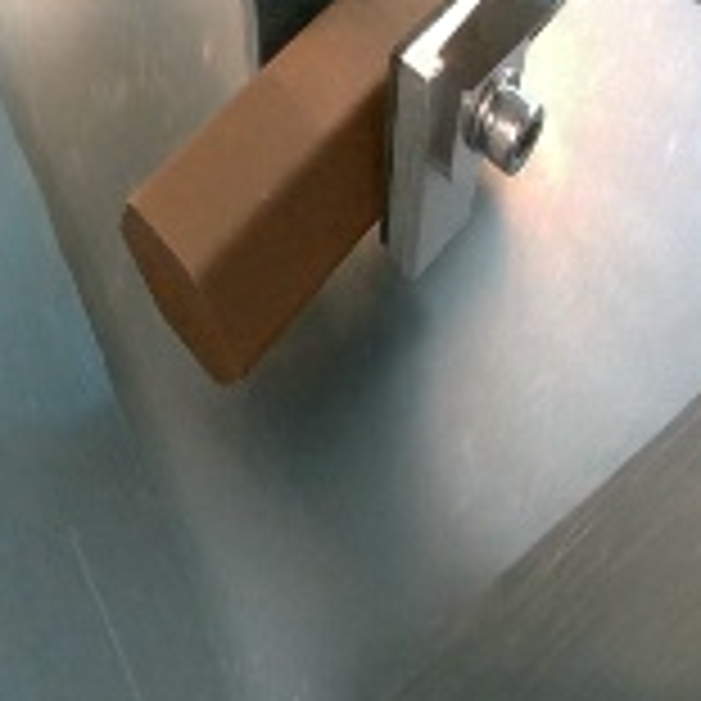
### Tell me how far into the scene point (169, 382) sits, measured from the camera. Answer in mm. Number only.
155

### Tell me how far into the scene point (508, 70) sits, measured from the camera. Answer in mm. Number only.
124

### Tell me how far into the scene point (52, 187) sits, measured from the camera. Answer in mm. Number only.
176

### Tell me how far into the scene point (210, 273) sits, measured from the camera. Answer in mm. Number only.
117

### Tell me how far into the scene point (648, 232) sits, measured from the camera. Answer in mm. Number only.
171

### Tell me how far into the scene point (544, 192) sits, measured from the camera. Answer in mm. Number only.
176

